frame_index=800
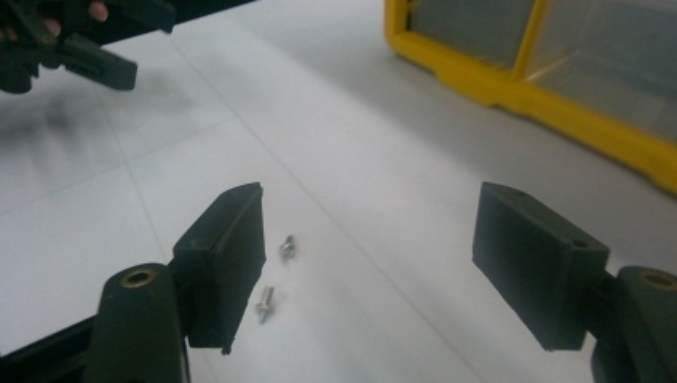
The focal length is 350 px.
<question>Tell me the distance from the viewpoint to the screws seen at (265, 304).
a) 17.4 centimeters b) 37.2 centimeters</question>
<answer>a</answer>
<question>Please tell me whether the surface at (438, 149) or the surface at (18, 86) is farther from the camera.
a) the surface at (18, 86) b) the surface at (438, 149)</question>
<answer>a</answer>
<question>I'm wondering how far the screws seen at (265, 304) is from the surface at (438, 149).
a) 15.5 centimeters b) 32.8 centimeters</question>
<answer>a</answer>
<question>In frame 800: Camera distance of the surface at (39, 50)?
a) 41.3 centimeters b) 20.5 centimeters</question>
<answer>b</answer>
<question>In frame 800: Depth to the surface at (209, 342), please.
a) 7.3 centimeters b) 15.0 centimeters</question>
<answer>a</answer>
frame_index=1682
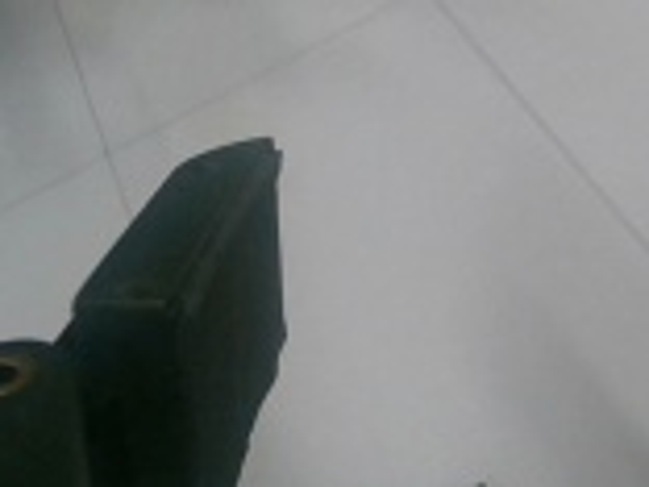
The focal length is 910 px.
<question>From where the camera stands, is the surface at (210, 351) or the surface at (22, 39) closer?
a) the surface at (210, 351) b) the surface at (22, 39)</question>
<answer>a</answer>
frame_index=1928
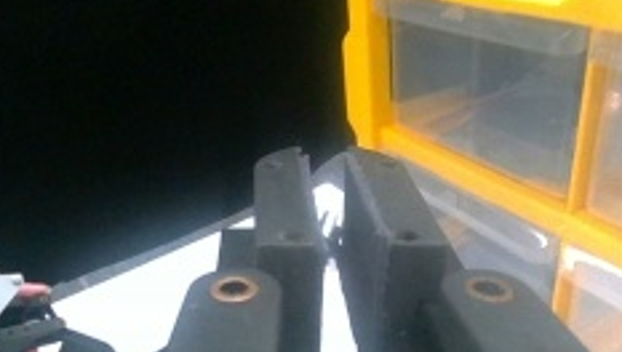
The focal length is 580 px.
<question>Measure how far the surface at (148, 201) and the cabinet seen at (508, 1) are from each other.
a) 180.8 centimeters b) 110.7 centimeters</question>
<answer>b</answer>
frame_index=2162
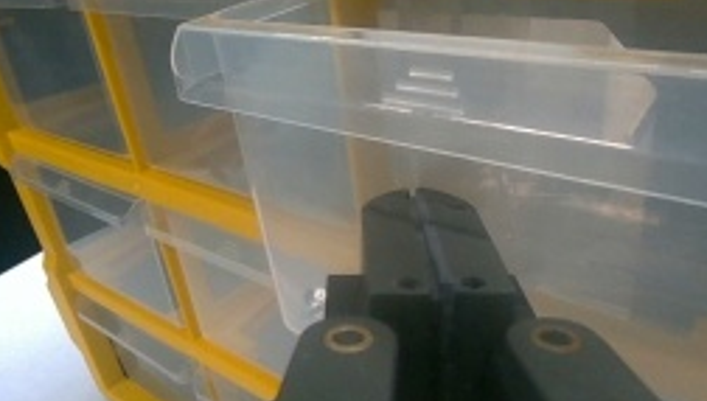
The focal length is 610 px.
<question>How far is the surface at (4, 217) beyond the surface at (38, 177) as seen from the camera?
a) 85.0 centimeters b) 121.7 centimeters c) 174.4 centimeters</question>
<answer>a</answer>
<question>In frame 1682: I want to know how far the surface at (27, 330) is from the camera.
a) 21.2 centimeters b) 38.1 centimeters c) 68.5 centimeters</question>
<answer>a</answer>
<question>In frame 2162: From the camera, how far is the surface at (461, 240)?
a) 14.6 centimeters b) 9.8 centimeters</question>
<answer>b</answer>
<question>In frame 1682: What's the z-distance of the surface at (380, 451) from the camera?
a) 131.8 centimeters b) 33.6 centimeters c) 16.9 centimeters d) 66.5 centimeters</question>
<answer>c</answer>
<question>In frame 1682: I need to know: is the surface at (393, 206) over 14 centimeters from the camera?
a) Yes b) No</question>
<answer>a</answer>
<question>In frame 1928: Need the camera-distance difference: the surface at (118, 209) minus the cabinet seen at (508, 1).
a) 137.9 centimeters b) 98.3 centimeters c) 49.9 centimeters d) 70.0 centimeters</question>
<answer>b</answer>
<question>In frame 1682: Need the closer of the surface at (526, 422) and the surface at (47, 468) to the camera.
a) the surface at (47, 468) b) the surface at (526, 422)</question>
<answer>a</answer>
